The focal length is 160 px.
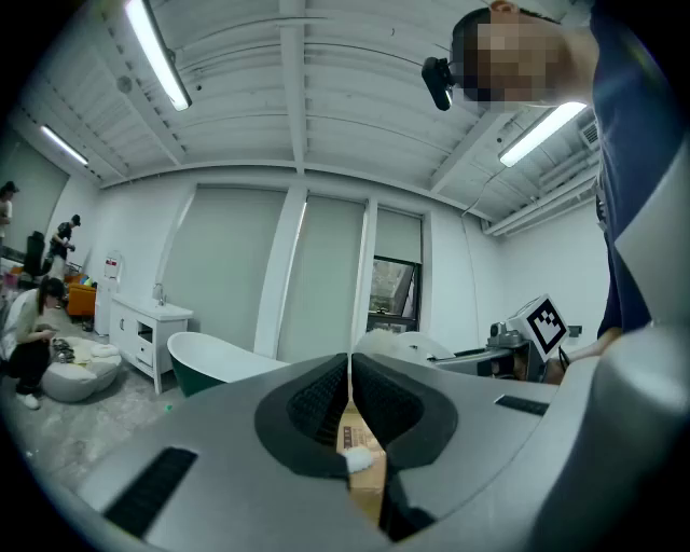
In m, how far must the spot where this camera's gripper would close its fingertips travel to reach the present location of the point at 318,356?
1.78

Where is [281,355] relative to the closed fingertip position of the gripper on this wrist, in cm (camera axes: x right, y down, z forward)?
(-71.3, 81.2, 148.4)

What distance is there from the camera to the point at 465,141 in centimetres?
113.0

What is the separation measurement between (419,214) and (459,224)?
2.107 feet

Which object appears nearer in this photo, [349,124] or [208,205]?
[349,124]

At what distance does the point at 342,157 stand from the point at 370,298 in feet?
5.83

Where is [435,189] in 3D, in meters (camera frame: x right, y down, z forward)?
(1.106, -1.089, 1.757)

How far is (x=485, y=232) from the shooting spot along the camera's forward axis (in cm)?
210.0

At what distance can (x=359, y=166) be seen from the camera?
1729 millimetres

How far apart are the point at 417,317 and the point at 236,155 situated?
10.319 ft

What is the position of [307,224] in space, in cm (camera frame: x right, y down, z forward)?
(-47.7, -62.2, 190.3)

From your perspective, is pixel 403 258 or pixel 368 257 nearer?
pixel 368 257

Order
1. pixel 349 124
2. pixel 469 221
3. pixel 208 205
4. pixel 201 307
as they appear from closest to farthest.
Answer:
1. pixel 349 124
2. pixel 201 307
3. pixel 208 205
4. pixel 469 221

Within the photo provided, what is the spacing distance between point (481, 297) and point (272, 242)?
2.87 meters

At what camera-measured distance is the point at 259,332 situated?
1.48 metres

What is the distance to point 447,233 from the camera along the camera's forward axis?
200.2cm

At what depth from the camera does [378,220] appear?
2082mm

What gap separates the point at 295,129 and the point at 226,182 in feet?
4.29

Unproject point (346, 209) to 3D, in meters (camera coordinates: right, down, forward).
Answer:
(-0.004, -0.858, 2.020)

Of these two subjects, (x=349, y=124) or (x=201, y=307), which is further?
(x=201, y=307)

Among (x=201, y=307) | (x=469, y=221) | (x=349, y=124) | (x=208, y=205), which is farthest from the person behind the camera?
(x=469, y=221)

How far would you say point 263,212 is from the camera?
6.068 ft

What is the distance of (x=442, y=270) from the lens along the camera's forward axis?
1.88 m

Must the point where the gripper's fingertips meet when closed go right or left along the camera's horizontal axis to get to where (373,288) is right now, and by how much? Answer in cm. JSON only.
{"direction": "right", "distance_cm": 33.1}

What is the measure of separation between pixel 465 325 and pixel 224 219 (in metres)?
3.40

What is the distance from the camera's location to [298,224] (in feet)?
5.83

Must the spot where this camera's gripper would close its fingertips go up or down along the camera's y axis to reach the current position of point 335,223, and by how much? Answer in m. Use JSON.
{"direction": "up", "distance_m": 0.701}
